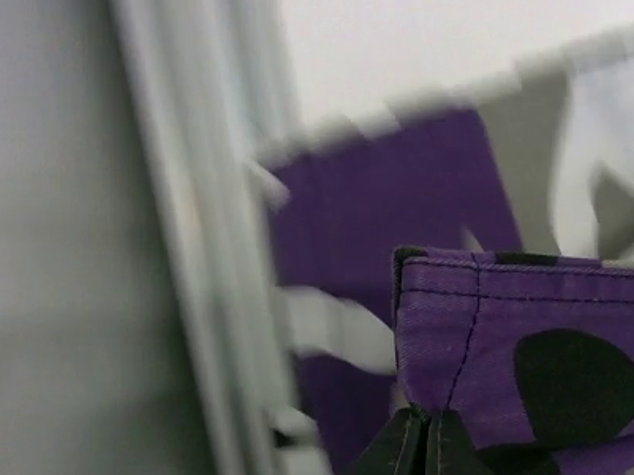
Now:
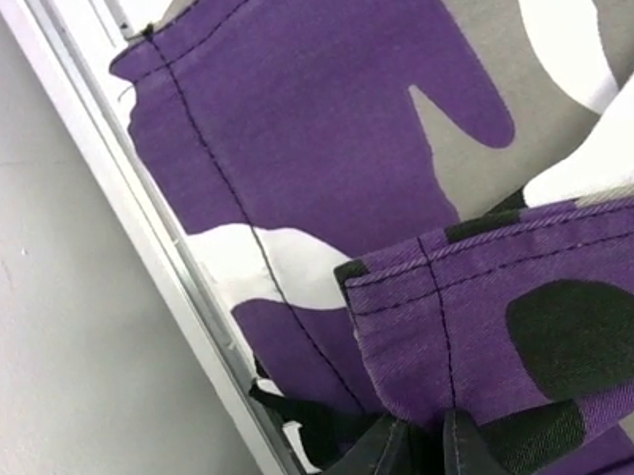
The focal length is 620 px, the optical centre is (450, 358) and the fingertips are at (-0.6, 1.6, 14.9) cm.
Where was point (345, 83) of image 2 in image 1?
[423, 215]
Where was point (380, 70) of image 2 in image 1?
[448, 213]
